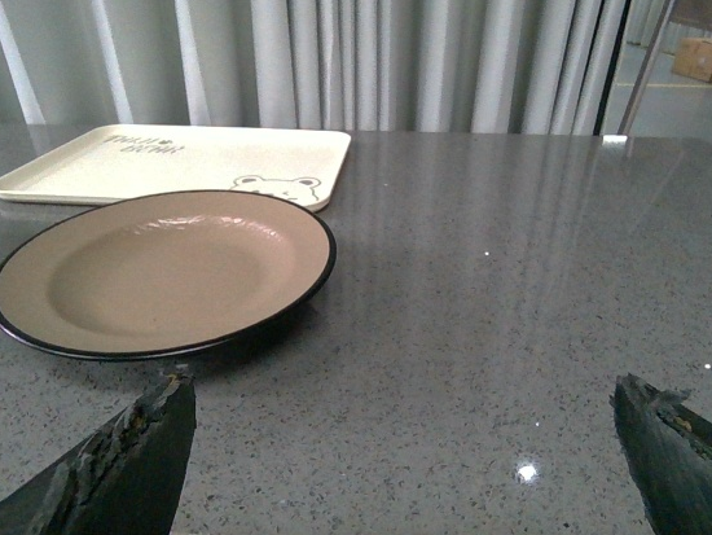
The estimated depth of the cream tray seen at x=131, y=163 from the camera is 657 mm.
Relative to the camera, the surface at x=442, y=178 sits at a depth of 633 mm.
The distance from the camera to the empty taupe plate seen at x=158, y=267 is 397 mm.
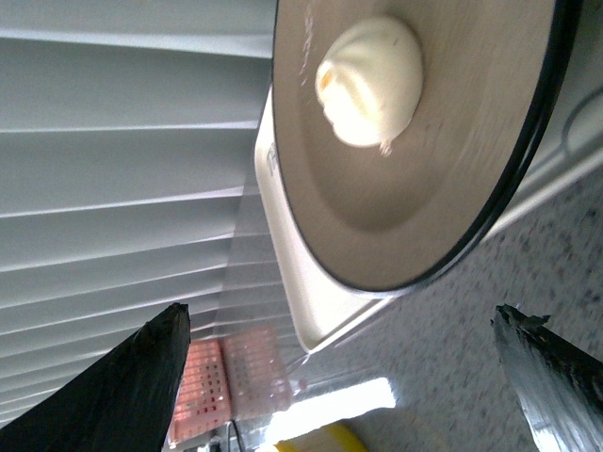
The estimated depth of the surface at x=340, y=109 from the camera is 171 mm.
Relative to the camera, the bun seen at x=369, y=79 sits at a depth of 157 mm.
The distance from the camera to the surface at x=311, y=435 is 343 mm.
